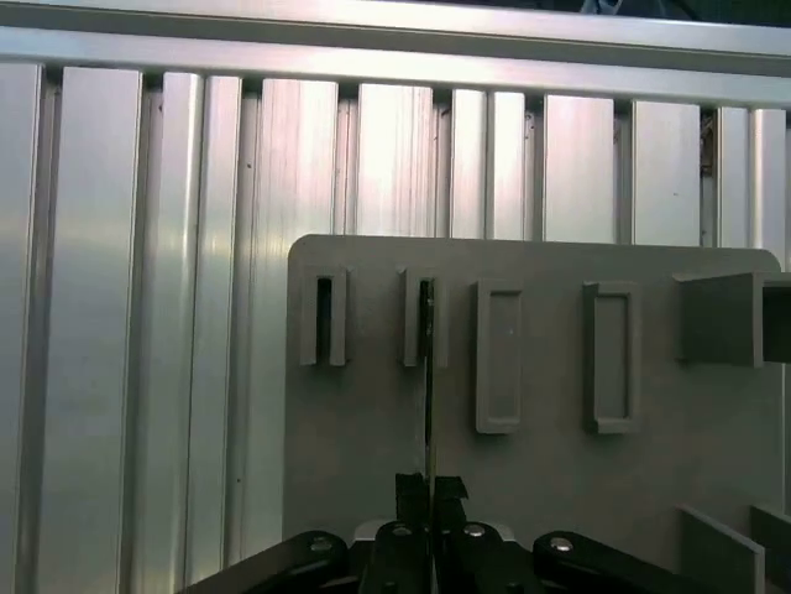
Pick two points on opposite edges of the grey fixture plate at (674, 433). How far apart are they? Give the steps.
Actual size ≈ 20.5 cm
Edge pixels: (287, 394), (781, 411)
Size in pixels = √((781 - 287)² + (411 - 394)²) = 494 px
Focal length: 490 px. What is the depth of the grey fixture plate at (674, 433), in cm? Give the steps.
Distance from the camera = focal length · actual size / size in pixels = 490 · 20.5 / 494 = 20.3 cm
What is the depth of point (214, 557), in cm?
19.4
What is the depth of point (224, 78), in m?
0.201
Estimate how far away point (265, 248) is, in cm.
20.0
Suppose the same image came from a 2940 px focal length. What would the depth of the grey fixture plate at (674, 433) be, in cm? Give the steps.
Distance from the camera = focal length · actual size / size in pixels = 2940 · 20.5 / 494 = 122.0 cm
